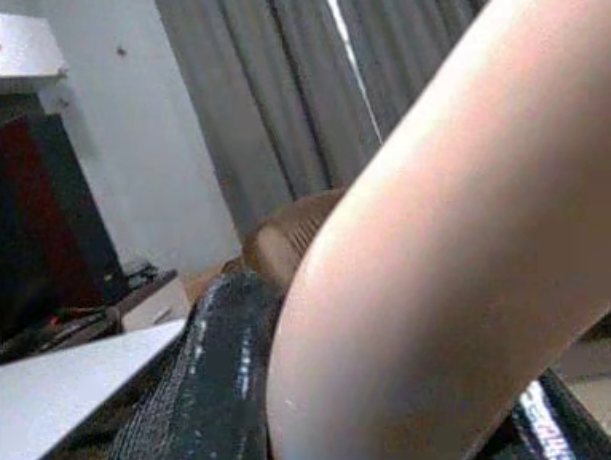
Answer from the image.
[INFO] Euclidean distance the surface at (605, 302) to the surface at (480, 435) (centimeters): 2.1
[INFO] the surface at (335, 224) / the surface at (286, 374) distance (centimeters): 1.5
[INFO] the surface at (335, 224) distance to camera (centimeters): 6.4
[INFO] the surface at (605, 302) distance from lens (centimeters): 7.0
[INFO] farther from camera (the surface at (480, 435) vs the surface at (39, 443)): surface at (39, 443)
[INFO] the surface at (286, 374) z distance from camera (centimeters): 6.2
